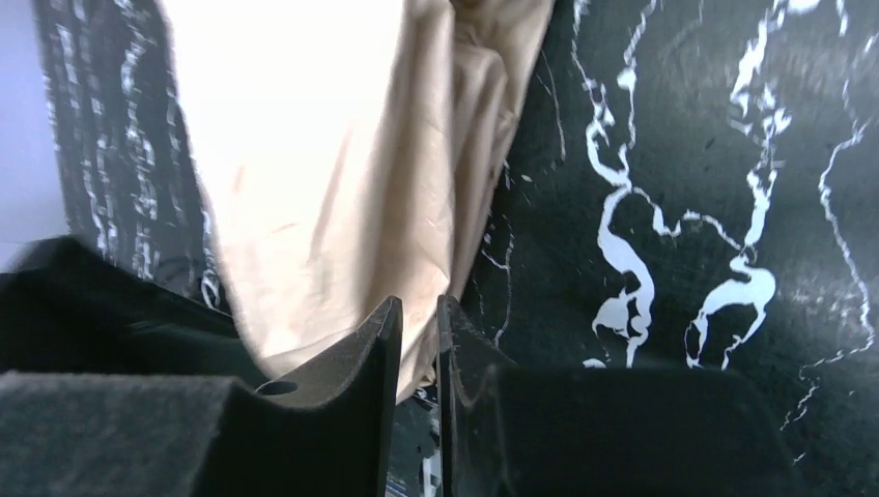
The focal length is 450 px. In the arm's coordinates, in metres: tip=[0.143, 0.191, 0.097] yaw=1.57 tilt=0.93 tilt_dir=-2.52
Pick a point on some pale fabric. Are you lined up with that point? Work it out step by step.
Pale fabric: pixel (352, 97)
Where the gripper would land if lowered vertically: (528, 267)
Offset right in the image ≈ -0.025 m
Offset up in the image ≈ 0.068 m
Image right, in the arm's axes = (cos(yaw), sin(yaw)) = (cos(1.57), sin(1.57)) = (0.001, 1.000)
Image up, in the arm's axes = (-sin(yaw), cos(yaw)) = (-1.000, 0.001)
Move = offset right × image right + offset up × image up = -0.025 × (0.001, 1.000) + 0.068 × (-1.000, 0.001) = (-0.068, -0.025) m
New position = tip + move = (0.143, 0.191) + (-0.068, -0.025) = (0.075, 0.166) m
Distance to move = √((-0.068)² + (-0.025)²) = 0.072 m
Lined up (within 0.02 m)? 0.072 ≥ 0.02, so no
